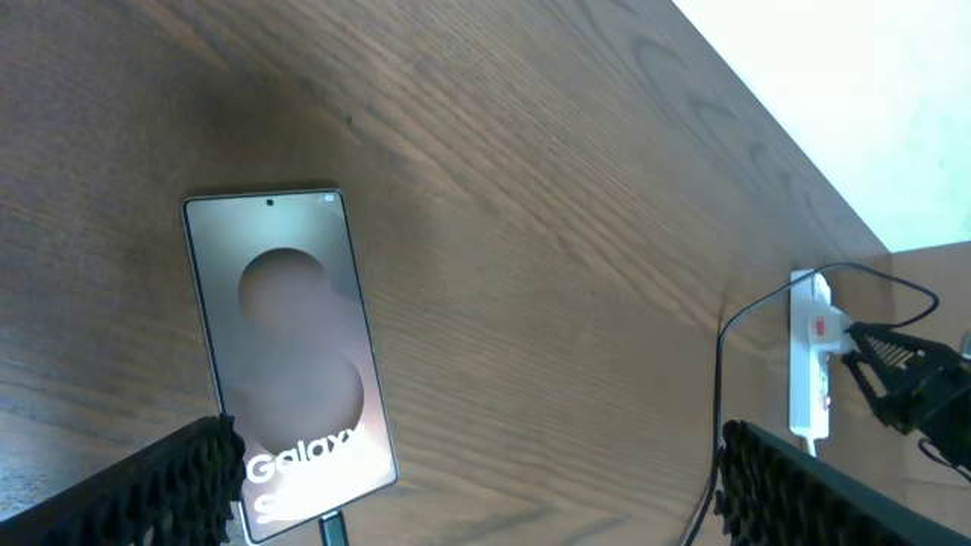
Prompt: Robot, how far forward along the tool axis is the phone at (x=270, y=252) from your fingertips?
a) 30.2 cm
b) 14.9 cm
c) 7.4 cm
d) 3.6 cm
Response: b

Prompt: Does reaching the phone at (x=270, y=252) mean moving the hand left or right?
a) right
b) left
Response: b

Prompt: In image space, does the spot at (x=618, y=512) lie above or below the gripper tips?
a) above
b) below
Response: b

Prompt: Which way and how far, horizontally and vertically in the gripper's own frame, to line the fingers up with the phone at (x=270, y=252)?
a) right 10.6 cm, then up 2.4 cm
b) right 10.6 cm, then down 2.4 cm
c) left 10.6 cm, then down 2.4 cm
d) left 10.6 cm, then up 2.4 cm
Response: c

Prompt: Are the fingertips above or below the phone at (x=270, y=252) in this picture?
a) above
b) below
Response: b

